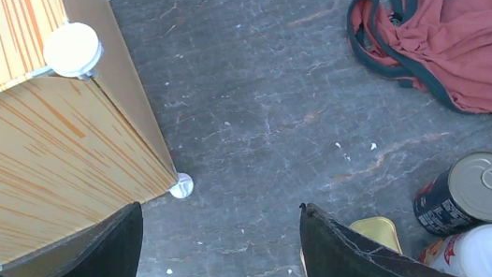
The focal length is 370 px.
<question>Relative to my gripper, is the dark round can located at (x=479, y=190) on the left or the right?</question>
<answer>right</answer>
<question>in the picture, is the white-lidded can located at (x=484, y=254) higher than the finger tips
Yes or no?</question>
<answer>no</answer>
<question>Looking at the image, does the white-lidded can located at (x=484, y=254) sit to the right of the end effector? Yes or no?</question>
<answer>yes</answer>
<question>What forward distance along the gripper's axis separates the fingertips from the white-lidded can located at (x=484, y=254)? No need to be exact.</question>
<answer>roughly 7 centimeters</answer>
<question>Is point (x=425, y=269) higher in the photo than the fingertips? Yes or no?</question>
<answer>no</answer>
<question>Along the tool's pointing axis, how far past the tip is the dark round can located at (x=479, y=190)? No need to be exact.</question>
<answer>roughly 14 centimeters</answer>
